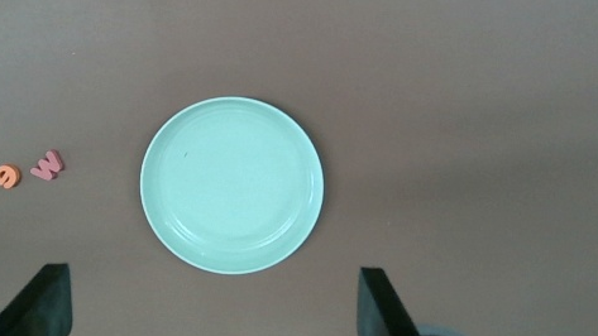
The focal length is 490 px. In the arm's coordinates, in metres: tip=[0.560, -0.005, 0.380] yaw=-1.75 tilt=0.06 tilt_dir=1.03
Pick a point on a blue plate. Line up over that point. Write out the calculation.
Blue plate: pixel (231, 174)
Spot straight below the gripper: (255, 122)
Error right in the image ≈ -0.027 m
Error up in the image ≈ -0.060 m
Image right, in the arm's axes = (cos(yaw), sin(yaw)) = (cos(-1.75), sin(-1.75)) = (-0.178, -0.984)
Image up, in the arm's axes = (-sin(yaw), cos(yaw)) = (0.984, -0.178)
Move = error right * image right + error up * image up = -0.027 * (-0.178, -0.984) + (-0.060) * (0.984, -0.178) = (-0.054, 0.037) m
New position = tip + move = (0.560, -0.005) + (-0.054, 0.037) = (0.506, 0.032) m
Length of the move = sqrt((-0.054)^2 + 0.037^2) = 0.065 m
Lined up already (within 0.02 m)? 0.065 >= 0.02, so no
